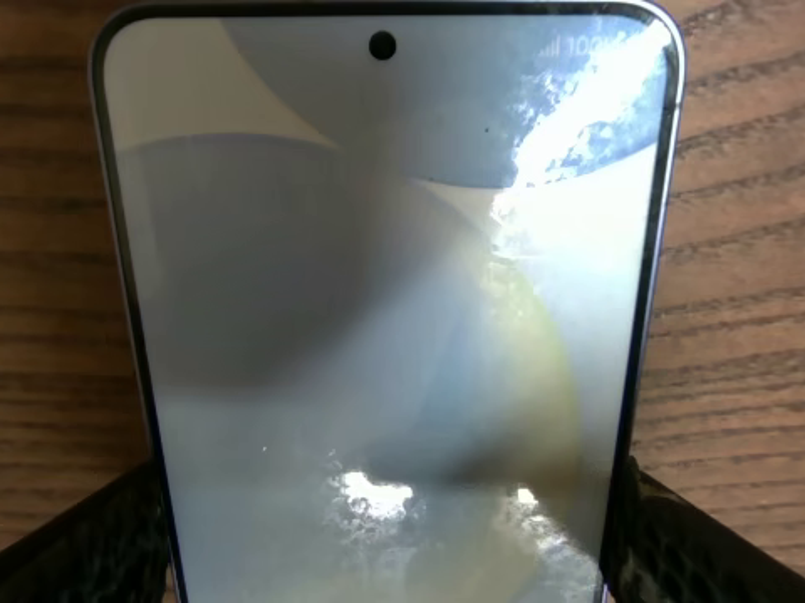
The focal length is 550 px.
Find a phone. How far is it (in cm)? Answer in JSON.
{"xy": [389, 161], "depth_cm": 6.7}
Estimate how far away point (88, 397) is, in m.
0.090
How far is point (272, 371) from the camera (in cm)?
7.6
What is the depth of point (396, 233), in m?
0.070
